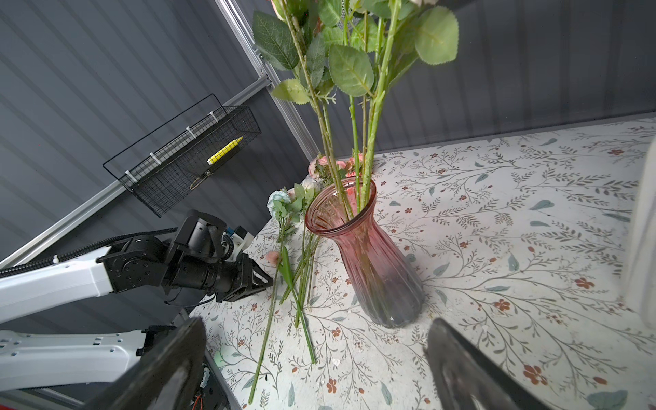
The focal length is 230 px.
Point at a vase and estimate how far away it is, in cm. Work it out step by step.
Location: (386, 281)
Edge pixels: (331, 185), (398, 326)
Size in the image = √((398 - 331)² + (326 - 185)²) = 156 px
True size ≈ 22.0 cm
Depth = focal length · true size / size in the image = 230 · 22.0 / 156 = 32.4 cm
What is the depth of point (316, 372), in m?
0.374
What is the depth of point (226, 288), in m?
0.438
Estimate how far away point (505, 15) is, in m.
0.434
